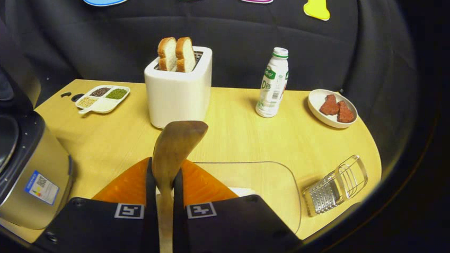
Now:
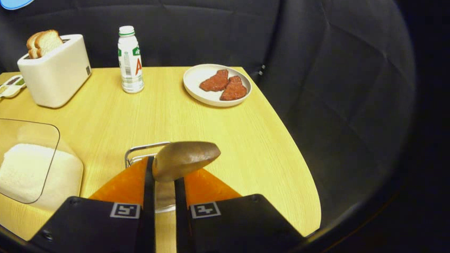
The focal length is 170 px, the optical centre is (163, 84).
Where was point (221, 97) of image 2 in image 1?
[339, 120]
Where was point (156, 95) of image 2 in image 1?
[290, 120]
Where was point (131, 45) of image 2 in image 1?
[285, 69]
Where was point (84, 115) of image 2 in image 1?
[230, 143]
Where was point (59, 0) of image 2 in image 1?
[162, 4]
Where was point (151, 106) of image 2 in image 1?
[292, 132]
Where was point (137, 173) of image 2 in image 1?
on the gripper
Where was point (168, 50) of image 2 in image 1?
hidden
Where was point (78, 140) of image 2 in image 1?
[238, 174]
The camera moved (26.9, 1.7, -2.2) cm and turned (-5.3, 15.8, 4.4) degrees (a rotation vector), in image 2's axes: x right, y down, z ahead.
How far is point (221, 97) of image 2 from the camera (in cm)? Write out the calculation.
In image 1: (339, 120)
Lens distortion: too large to triangulate
Estimated depth: about 43.9 cm
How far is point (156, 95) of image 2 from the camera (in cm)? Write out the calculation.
In image 1: (290, 120)
Lens distortion: too large to triangulate
Estimated depth: about 48.6 cm
